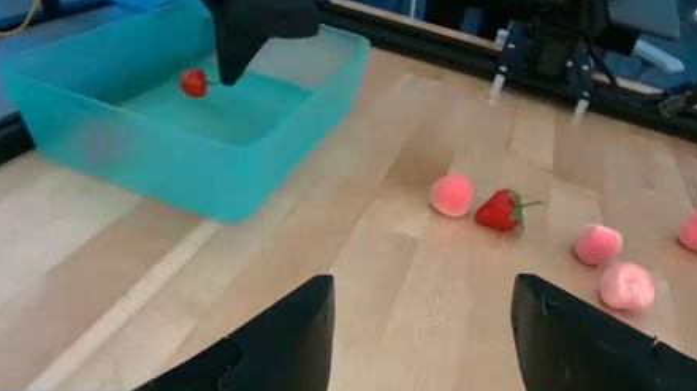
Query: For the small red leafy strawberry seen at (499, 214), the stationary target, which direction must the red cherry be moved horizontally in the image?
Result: right
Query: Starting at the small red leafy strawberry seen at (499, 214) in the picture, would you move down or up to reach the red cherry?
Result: up
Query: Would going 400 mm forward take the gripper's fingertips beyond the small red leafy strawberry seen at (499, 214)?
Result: Yes
